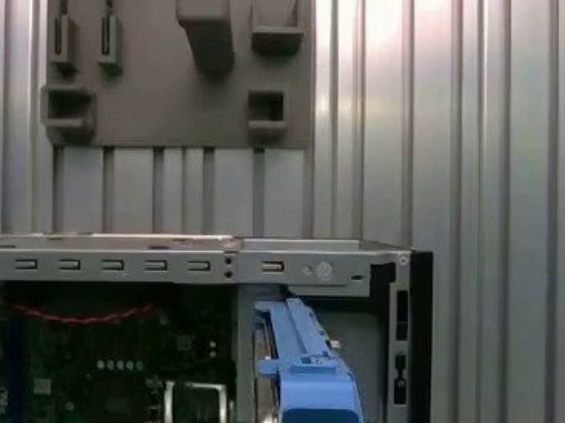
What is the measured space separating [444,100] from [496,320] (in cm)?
18.3

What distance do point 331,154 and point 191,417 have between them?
232 mm

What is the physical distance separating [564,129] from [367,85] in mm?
166

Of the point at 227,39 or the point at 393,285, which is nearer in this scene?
the point at 393,285

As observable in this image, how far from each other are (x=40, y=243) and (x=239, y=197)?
0.171 m

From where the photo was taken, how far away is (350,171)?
19.27 inches

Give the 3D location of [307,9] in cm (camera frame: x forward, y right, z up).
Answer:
(48.5, 1.9, 16.1)

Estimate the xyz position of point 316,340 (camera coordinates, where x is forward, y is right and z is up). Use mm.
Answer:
(190, 10, -40)

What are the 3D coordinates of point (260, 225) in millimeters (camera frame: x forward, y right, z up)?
(486, -17, -11)

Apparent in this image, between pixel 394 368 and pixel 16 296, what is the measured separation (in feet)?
0.893

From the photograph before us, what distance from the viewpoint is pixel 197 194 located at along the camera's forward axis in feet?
1.585

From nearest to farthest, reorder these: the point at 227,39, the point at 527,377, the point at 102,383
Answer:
1. the point at 227,39
2. the point at 102,383
3. the point at 527,377

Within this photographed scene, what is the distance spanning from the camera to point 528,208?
496mm

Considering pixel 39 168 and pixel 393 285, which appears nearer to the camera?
pixel 393 285

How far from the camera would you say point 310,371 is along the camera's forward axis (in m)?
0.156

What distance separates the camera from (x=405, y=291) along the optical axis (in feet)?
1.050

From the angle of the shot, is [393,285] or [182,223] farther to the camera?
[182,223]

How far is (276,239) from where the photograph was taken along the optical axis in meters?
0.484

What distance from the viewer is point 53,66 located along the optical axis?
0.464m

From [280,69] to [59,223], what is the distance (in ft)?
0.705

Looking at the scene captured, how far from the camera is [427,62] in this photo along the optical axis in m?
0.494

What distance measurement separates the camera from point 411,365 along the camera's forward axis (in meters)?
0.319

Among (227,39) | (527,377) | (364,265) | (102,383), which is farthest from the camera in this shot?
(527,377)
